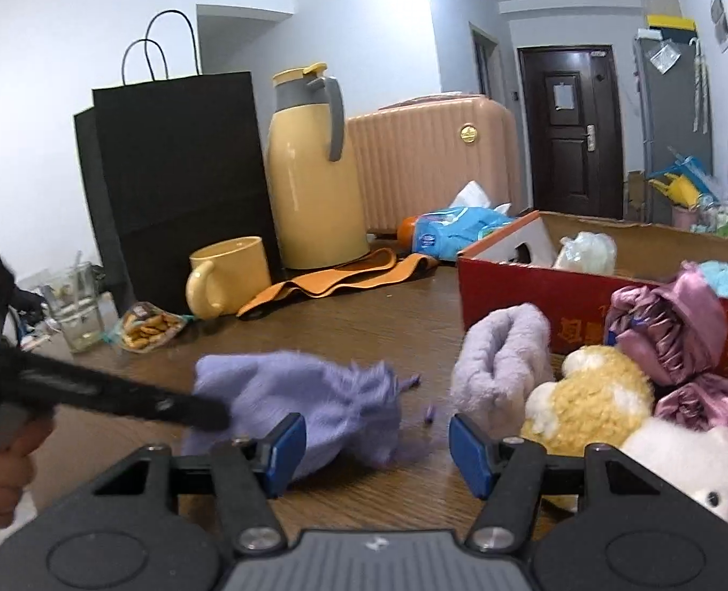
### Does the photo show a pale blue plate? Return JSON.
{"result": false}

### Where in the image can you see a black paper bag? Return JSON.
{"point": [180, 183]}

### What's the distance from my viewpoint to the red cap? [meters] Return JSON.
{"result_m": null}

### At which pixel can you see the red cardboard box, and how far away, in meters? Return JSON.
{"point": [581, 311], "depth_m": 0.261}

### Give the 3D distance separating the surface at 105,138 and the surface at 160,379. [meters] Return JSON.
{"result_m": 0.304}

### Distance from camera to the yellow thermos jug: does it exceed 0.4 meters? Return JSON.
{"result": true}

